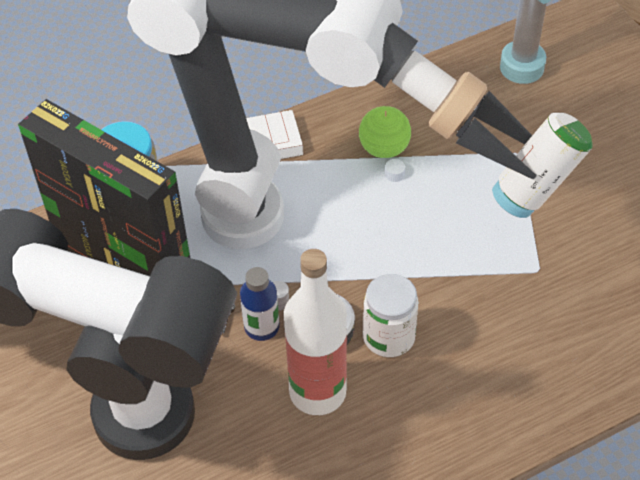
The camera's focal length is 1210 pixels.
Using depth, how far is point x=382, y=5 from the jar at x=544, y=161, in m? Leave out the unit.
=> 0.27
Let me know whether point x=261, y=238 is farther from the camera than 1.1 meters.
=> Yes.
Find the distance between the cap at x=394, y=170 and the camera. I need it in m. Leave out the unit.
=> 1.81
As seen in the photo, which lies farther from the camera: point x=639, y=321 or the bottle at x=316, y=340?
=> point x=639, y=321
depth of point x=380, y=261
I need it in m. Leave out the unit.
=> 1.73
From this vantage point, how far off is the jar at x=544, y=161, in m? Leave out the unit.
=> 1.44
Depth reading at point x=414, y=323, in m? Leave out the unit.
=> 1.60
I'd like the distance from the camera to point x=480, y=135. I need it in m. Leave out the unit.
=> 1.43
